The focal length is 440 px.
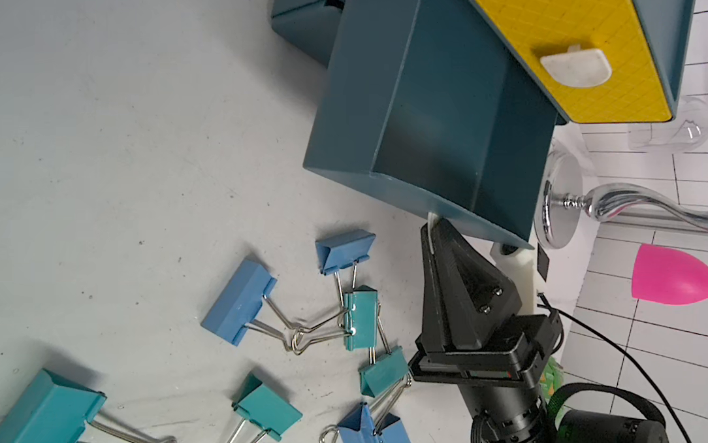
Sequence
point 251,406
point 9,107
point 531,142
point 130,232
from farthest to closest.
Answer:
point 531,142 > point 251,406 > point 130,232 > point 9,107

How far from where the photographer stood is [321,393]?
38.7cm

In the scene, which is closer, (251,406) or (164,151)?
(164,151)

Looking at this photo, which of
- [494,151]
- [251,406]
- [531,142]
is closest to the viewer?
[251,406]

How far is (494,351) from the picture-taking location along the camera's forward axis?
0.823 ft

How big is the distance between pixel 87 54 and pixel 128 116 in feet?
0.11

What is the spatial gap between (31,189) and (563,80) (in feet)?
0.96

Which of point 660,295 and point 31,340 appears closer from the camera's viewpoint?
point 31,340

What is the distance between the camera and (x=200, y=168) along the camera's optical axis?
11.75 inches

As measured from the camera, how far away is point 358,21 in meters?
0.25

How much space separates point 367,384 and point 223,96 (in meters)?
0.26

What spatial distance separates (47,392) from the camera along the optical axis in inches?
9.31

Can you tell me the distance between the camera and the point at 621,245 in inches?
35.50

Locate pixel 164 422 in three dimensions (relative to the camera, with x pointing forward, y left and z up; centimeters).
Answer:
(29.8, 11.9, -12.2)

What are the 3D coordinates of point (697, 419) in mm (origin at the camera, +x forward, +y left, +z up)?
(679, -595, -322)

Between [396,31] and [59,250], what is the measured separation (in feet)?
0.67

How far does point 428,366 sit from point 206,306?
0.502 ft

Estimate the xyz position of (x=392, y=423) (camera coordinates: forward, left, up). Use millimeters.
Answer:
(441, -42, -193)

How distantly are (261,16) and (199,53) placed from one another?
0.177ft

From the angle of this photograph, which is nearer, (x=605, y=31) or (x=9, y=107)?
(x=605, y=31)

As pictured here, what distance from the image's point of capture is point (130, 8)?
265mm

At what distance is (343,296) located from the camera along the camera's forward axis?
38.7 cm

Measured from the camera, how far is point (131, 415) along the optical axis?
0.28m
